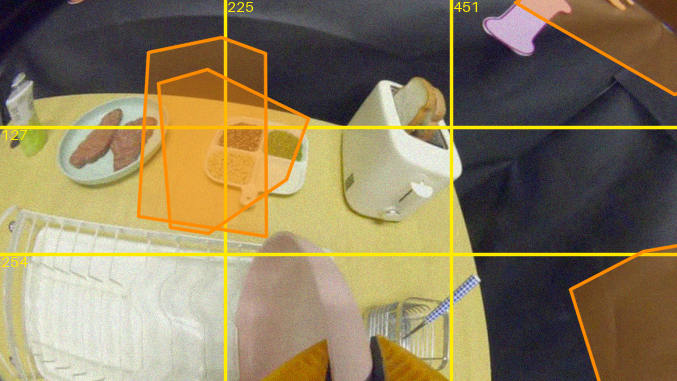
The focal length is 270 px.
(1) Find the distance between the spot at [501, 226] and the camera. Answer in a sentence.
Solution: From the look of it, the spot at [501, 226] is 77.8 centimeters from the camera.
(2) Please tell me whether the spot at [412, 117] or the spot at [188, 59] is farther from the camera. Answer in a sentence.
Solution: Of the pair the spot at [412, 117] and the spot at [188, 59], the one farther out is the spot at [188, 59].
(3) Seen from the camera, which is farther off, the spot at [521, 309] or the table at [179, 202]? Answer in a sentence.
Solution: Measured from the camera, the farther of the spot at [521, 309] and the table at [179, 202] is the spot at [521, 309].
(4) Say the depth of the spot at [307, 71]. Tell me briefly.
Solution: The spot at [307, 71] is at a depth of 51.6 centimeters.
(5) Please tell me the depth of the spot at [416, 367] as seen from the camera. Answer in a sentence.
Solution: In camera coordinates, the spot at [416, 367] has a depth of 9.2 centimeters.
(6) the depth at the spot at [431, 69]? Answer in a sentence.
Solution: The spot at [431, 69] appears at a camera distance of 52.6 centimeters.
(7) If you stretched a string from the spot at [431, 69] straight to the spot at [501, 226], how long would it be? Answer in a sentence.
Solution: distance from the spot at [431, 69] to the spot at [501, 226] is roughly 60.4 centimeters
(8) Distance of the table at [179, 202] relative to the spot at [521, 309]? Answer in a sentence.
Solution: The real-world distance between the spot at [521, 309] and the table at [179, 202] is approximately 92.6 centimeters.
